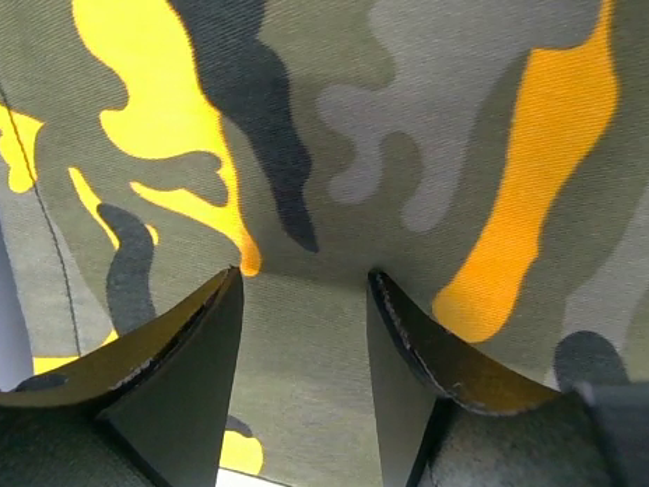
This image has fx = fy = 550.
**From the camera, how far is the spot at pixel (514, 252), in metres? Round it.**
~0.13 m

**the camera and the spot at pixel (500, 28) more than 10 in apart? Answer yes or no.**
No

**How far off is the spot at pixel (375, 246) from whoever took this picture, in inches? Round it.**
~6 in

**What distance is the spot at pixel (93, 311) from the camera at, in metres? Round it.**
~0.19 m

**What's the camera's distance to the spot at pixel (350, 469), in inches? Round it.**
~8 in

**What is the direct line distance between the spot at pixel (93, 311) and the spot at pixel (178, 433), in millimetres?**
~119 mm

